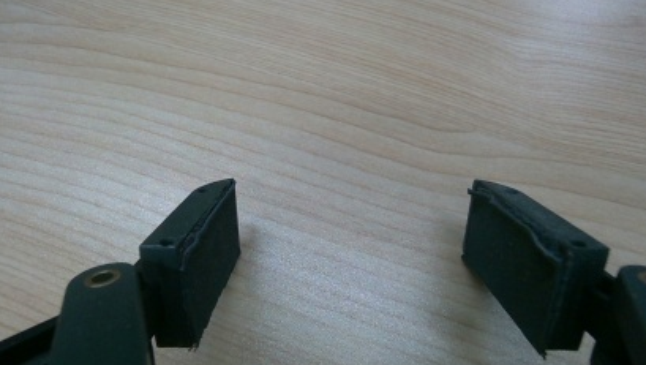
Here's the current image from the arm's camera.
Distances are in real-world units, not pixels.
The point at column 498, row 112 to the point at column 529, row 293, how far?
About 3.3in.
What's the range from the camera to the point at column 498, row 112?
5.1in, roughly.
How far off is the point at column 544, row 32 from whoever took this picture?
It's about 6.1in away.
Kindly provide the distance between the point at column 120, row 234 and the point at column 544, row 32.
It comes to 7.5in.
